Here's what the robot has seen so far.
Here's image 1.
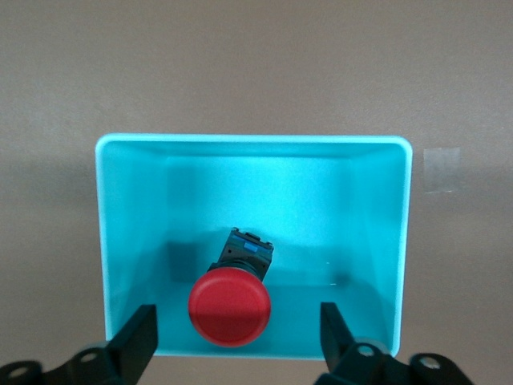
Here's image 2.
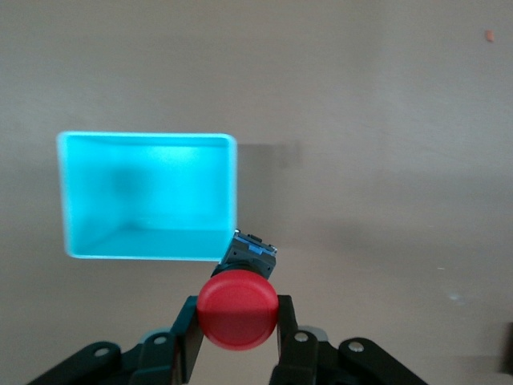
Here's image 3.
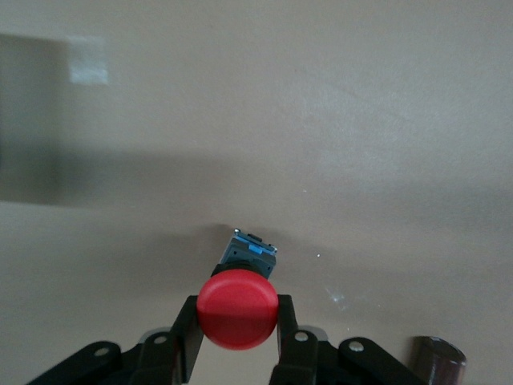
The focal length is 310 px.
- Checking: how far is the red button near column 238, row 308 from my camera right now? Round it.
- 0.14 m
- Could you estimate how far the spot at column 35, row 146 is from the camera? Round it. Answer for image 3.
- 0.21 m
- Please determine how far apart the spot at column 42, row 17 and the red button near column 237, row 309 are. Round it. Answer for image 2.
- 0.35 m
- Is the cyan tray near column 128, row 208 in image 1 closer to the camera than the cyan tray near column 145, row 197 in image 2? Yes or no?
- Yes
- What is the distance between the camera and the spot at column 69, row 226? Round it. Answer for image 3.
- 0.22 m
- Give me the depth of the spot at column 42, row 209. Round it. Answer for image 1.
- 0.22 m
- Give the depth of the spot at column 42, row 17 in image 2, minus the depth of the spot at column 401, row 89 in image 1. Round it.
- 0.10 m
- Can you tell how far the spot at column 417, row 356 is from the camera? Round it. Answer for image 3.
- 0.25 m
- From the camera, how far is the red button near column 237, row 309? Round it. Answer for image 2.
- 0.14 m
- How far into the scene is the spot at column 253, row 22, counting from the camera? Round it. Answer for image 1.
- 0.20 m
